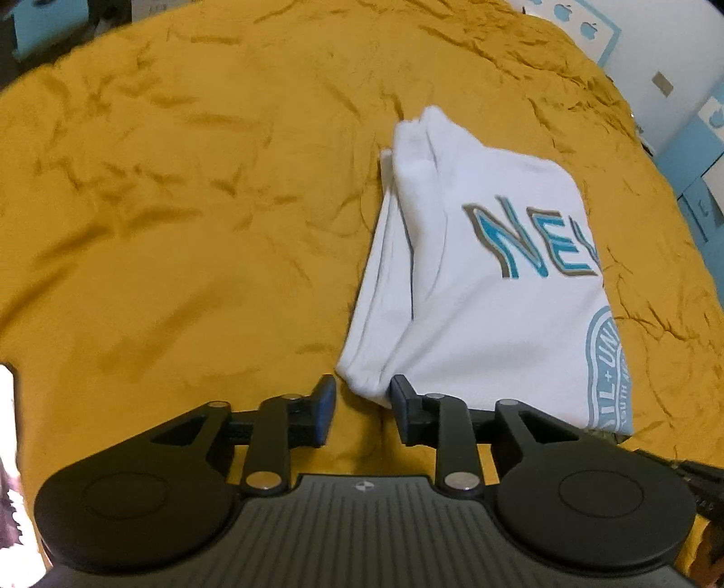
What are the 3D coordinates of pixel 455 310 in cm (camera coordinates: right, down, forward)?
(5.3, 0.5, 19.1)

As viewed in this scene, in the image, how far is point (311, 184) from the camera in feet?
0.855

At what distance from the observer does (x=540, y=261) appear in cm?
24.1

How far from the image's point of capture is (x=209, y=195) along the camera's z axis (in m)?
0.223

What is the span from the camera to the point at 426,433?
10.2 centimetres

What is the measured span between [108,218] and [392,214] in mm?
214

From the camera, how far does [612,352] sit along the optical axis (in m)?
0.227

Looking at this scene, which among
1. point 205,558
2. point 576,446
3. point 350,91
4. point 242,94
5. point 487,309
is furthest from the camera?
point 350,91

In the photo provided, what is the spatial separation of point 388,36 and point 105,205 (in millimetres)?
660

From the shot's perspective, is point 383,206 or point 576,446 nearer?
point 576,446

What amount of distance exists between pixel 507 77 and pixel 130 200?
845mm

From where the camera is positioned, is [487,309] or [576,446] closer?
[576,446]

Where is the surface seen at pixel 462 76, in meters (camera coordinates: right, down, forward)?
(0.191, -0.439, 0.526)

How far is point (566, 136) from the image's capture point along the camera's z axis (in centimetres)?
52.7

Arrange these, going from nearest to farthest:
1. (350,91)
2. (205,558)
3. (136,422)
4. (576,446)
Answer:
1. (205,558)
2. (576,446)
3. (136,422)
4. (350,91)

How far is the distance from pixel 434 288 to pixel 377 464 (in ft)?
0.350

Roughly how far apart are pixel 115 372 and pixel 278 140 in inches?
9.27

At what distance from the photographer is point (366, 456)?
0.165 m

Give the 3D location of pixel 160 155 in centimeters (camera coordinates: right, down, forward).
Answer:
(-17.5, -12.5, 22.8)

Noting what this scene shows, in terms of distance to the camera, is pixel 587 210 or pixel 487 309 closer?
pixel 487 309

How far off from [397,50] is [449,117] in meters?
0.258

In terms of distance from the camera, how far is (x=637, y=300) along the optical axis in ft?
1.101

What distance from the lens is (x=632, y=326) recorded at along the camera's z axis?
11.94 inches
